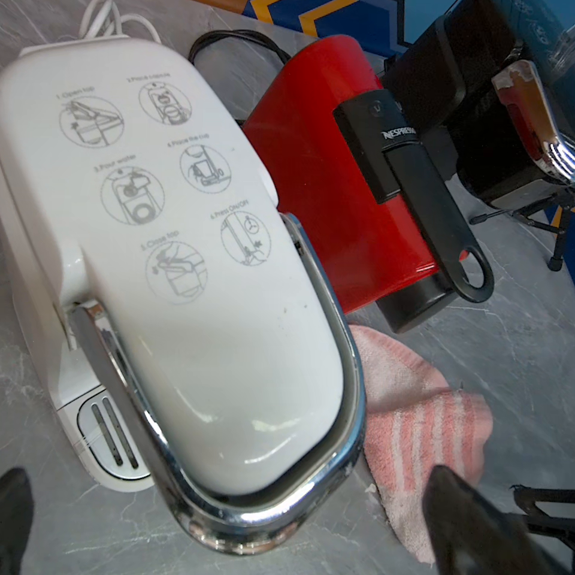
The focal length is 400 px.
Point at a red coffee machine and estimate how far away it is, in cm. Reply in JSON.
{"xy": [357, 181], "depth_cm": 27.6}
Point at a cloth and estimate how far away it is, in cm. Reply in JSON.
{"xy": [429, 423], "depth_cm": 39.6}
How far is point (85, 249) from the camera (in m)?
0.137
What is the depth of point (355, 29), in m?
0.661
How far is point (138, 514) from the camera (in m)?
0.314
